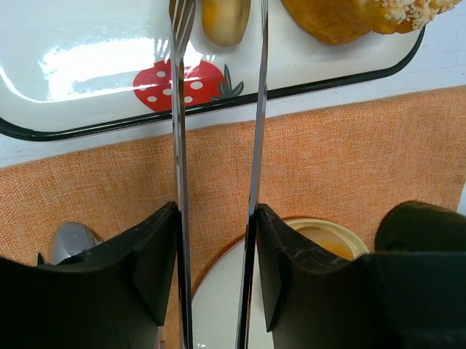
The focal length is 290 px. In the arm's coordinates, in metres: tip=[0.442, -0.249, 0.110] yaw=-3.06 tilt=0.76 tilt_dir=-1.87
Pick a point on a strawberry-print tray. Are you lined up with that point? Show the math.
Strawberry-print tray: at (84, 65)
Where the gripper would land if it went straight down: (188, 180)
Offset right in the picture ≈ -0.067 m
Offset up in the picture ≈ 0.083 m
Picture right, in the arm's axes = (cos(yaw), sin(yaw)) = (cos(-3.06), sin(-3.06)) = (-0.997, -0.082)
Picture up, in the arm's axes = (-sin(yaw), cos(yaw)) = (0.082, -0.997)
Move = offset right * picture right + offset up * picture up = -0.067 * (-0.997, -0.082) + 0.083 * (0.082, -0.997) = (0.074, -0.077) m
New position = tip + move = (0.442, -0.249) + (0.074, -0.077) = (0.516, -0.326) m
Length of the move = sqrt(0.074^2 + (-0.077)^2) = 0.107 m
Lined up (within 0.02 m)? 0.107 >= 0.02, so no
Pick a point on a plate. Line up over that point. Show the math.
Plate: at (215, 301)
Where the gripper would land if it went straight down: (188, 180)
Offset right in the picture ≈ 0.023 m
Offset up in the picture ≈ -0.113 m
Picture right, in the arm's axes = (cos(yaw), sin(yaw)) = (cos(-3.06), sin(-3.06)) = (-0.997, -0.082)
Picture up, in the arm's axes = (-sin(yaw), cos(yaw)) = (0.082, -0.997)
Move = offset right * picture right + offset up * picture up = 0.023 * (-0.997, -0.082) + (-0.113) * (0.082, -0.997) = (-0.032, 0.111) m
New position = tip + move = (0.442, -0.249) + (-0.032, 0.111) = (0.410, -0.138) m
Length of the move = sqrt((-0.032)^2 + 0.111^2) = 0.116 m
Already lined up (within 0.02 m)? 0.116 >= 0.02, so no
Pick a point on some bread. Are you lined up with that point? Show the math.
Bread: at (337, 22)
Where the gripper would land if it went straight down: (188, 180)
Offset right in the picture ≈ 0.103 m
Offset up in the picture ≈ 0.115 m
Picture right, in the arm's axes = (cos(yaw), sin(yaw)) = (cos(-3.06), sin(-3.06)) = (-0.997, -0.082)
Picture up, in the arm's axes = (-sin(yaw), cos(yaw)) = (0.082, -0.997)
Move = offset right * picture right + offset up * picture up = 0.103 * (-0.997, -0.082) + 0.115 * (0.082, -0.997) = (-0.093, -0.123) m
New position = tip + move = (0.442, -0.249) + (-0.093, -0.123) = (0.349, -0.372) m
Length of the move = sqrt((-0.093)^2 + (-0.123)^2) = 0.154 m
Lined up (within 0.02 m)? 0.154 >= 0.02, so no
